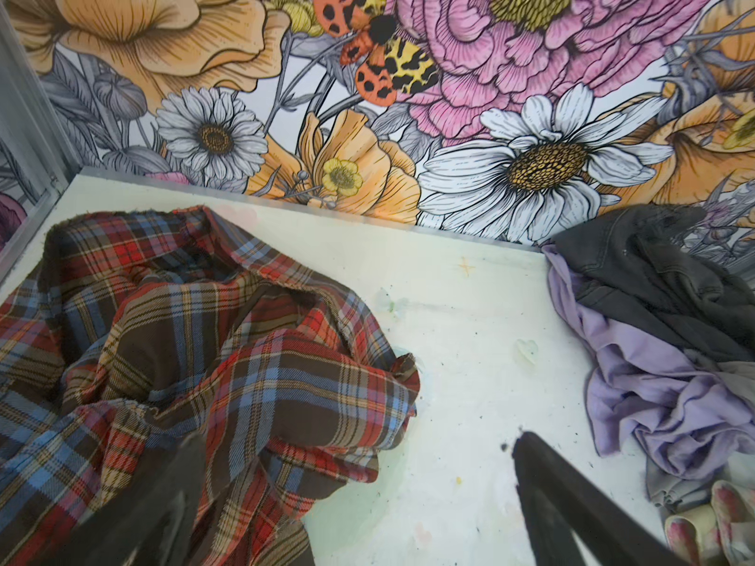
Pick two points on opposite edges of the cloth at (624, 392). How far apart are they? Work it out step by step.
Physical span ≈ 13.7 cm
Edge pixels: (593, 432), (665, 342)
Span in the image = √((665 − 593)² + (432 − 342)²) = 115 px
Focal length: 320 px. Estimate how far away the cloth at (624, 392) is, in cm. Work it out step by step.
Distance = focal length × physical span / span in the image = 320 × 13.7 / 115 = 38.1 cm
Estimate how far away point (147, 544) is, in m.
0.07
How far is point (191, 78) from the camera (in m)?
0.35
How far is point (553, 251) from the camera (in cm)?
55.7
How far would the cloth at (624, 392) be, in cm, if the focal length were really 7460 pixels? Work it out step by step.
Distance = focal length × physical span / span in the image = 7460 × 13.7 / 115 = 888.7 cm
